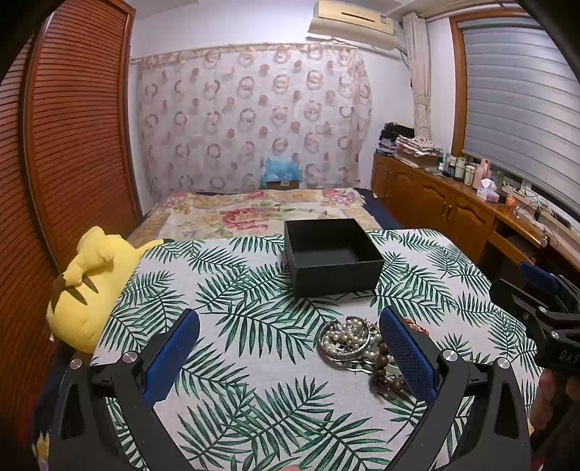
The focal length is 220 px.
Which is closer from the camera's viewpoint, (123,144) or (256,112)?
(123,144)

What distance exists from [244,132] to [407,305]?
2026 mm

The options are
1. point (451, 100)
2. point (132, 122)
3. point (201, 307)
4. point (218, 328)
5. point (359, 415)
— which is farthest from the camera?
point (132, 122)

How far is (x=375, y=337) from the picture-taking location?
23.1 centimetres

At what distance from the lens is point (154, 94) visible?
1.453 m

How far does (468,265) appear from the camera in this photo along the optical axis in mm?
361

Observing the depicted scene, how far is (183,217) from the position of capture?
116.4cm

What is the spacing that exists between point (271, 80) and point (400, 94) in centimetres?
134.0

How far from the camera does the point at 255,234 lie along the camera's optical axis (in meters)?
1.027

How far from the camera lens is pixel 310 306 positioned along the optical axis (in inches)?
11.68

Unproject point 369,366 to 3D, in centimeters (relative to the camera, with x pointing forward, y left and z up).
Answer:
(21.7, -9.1, -13.6)

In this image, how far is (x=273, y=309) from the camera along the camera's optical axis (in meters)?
0.291

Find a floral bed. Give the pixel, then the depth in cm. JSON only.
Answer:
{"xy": [261, 214], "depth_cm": 123.1}

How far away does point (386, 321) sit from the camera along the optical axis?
0.103m

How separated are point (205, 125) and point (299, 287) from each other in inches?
79.68

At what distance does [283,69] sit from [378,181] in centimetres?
147.4

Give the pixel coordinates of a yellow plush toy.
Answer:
[87, 286]

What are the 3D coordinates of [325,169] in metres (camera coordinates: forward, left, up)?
(2.117, -0.357, 0.775)

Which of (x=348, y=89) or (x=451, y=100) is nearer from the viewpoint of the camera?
(x=451, y=100)
